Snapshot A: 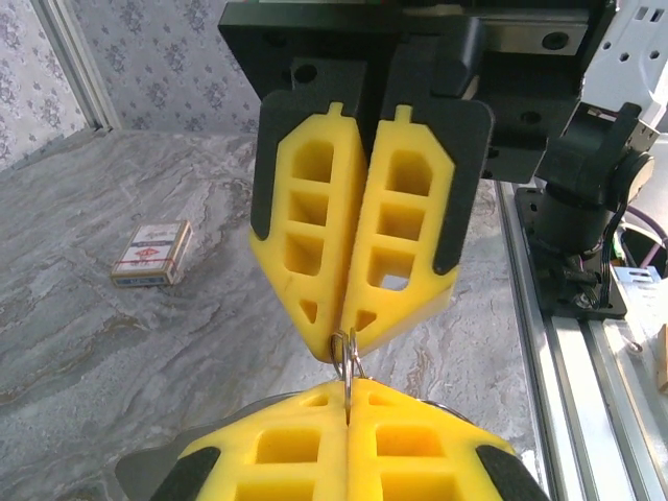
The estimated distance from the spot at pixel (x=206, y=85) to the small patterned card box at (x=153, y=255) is four hundred thirty-three millimetres.
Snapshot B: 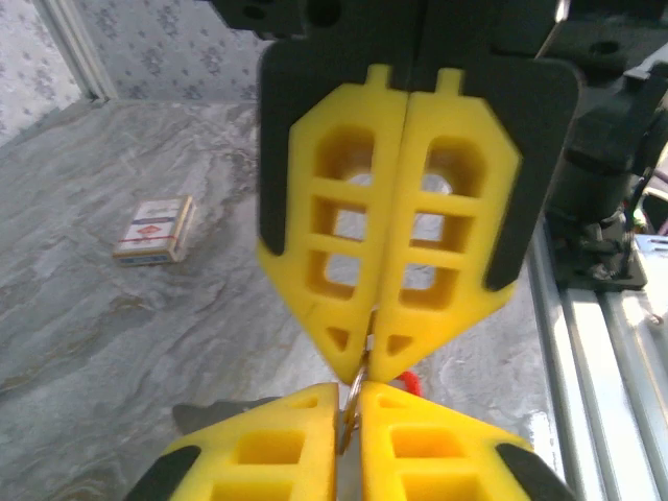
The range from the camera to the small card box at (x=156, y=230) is four hundred thirteen millimetres.
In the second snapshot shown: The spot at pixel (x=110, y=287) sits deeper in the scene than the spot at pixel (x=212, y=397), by eighty-six millimetres.
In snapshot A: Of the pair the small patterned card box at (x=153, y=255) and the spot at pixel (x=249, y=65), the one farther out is the small patterned card box at (x=153, y=255).
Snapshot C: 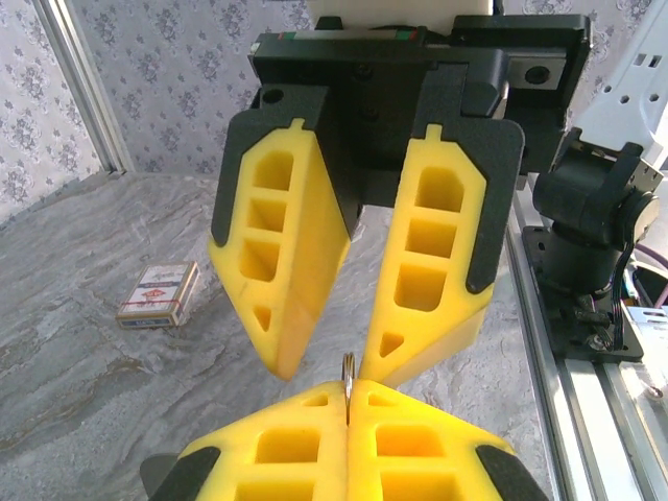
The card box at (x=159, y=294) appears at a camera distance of four hundred twenty-three millimetres.
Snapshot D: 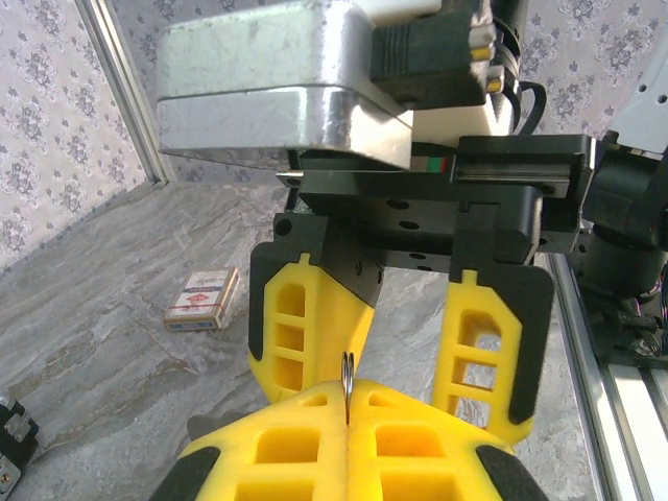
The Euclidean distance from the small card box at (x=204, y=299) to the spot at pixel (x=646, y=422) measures four hundred five millimetres.
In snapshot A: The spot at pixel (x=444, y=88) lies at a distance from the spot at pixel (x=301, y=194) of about forty-three millimetres.
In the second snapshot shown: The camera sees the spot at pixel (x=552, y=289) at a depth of three hundred forty-six millimetres.
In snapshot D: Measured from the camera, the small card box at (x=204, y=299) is four hundred forty-three millimetres away.
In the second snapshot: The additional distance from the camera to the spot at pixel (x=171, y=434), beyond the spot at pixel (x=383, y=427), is two hundred fourteen millimetres.
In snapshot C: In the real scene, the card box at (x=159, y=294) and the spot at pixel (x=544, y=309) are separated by three hundred eighty-three millimetres, point to point.
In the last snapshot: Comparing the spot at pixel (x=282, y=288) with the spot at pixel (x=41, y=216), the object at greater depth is the spot at pixel (x=41, y=216).
